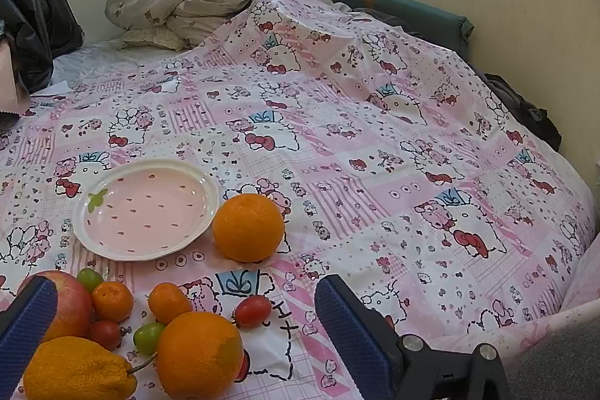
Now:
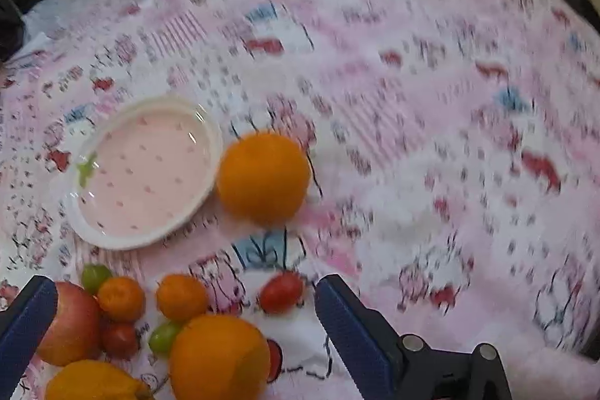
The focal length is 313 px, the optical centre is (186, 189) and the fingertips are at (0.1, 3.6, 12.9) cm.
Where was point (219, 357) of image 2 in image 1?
[205, 339]
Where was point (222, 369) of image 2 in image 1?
[207, 348]
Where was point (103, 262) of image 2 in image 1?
[99, 272]
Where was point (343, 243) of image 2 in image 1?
[304, 283]
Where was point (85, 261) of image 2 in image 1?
[80, 269]
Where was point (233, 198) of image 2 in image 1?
[224, 236]
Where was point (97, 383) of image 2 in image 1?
[88, 351]
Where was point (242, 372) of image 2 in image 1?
[225, 354]
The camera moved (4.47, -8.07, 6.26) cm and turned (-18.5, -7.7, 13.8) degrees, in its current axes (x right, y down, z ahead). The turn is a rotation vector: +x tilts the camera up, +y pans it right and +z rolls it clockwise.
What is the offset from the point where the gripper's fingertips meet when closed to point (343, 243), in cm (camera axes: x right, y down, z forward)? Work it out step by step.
Match in image 1: (304, 283)
Lens distortion: significant, but it mostly cancels in the depth
Corrected for the turn = (304, 283) rotated by (18.5, 7.7, -13.8) degrees = (358, 146)
Disparity in y = 146 - 243 = -97 px
Pixels from centre = 146 - 189 = -43 px
Depth = (focal length × move down - pixels from centre × move ahead) / disparity = (313 × (-8.07) - (-43) × 6.26) / (-97) = (-2525.91 - (-269.18)) / (-97) = -2256.73 / (-97) = 23.3 cm
Right of the camera ≈ 13.0 cm
Down from the camera ≈ 4.5 cm
Offset = (right, down, depth) - fingertips = (13.0, 4.5, 23.3) - (0.1, 3.6, 12.9) = (12.9, 0.9, 10.4) cm
Between the fingers? no
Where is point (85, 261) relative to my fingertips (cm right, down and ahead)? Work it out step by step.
Match in image 1: (80, 269)
Lens distortion: small
Corrected for the turn = (80, 269) rotated by (18.5, 7.7, -13.8) degrees = (137, 183)
Disparity in y = 183 - 261 = -78 px
Pixels from centre = 183 - 189 = -6 px
Depth = (focal length × move down - pixels from centre × move ahead) / disparity = (313 × (-8.07) - (-6) × 6.26) / (-78) = (-2525.91 - (-37.56)) / (-78) = -2488.35 / (-78) = 31.9 cm
Right of the camera ≈ -11.0 cm
Down from the camera ≈ 7.8 cm
Offset = (right, down, depth) - fingertips = (-11.0, 7.8, 31.9) - (0.1, 3.6, 12.9) = (-11.1, 4.2, 19.0) cm
Between the fingers? no
